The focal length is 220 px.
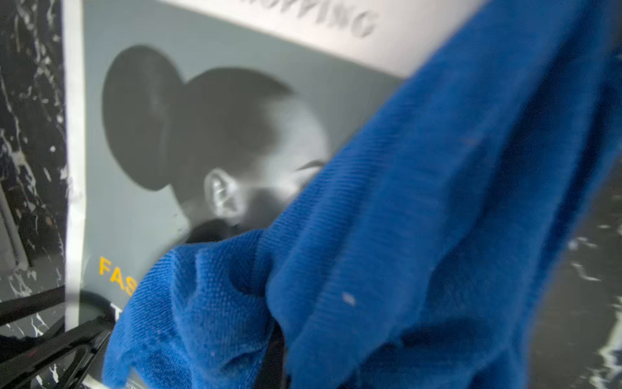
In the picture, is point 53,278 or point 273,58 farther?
point 53,278

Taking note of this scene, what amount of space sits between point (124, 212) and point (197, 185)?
0.049 m

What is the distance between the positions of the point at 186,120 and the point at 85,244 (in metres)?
0.109

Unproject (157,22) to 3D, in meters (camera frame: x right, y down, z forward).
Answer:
(-0.057, -0.064, 0.085)

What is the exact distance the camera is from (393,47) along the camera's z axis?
0.226 ft

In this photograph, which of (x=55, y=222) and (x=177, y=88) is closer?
(x=177, y=88)

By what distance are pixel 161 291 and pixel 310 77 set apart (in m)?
0.102

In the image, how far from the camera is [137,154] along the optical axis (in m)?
0.103

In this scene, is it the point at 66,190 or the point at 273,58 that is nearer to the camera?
the point at 273,58

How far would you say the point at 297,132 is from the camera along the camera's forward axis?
0.078 meters

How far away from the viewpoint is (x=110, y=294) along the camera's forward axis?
0.136 meters

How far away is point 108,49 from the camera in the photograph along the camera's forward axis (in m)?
0.095

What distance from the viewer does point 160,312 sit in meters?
0.097

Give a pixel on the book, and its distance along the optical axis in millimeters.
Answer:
(201, 117), 87 millimeters

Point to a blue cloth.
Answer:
(404, 219)

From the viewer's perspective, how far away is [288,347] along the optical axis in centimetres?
7.2

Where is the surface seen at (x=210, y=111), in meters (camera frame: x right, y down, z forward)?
(-0.036, -0.031, 0.086)

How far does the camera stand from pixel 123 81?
0.318ft

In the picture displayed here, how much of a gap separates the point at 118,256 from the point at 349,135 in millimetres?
141
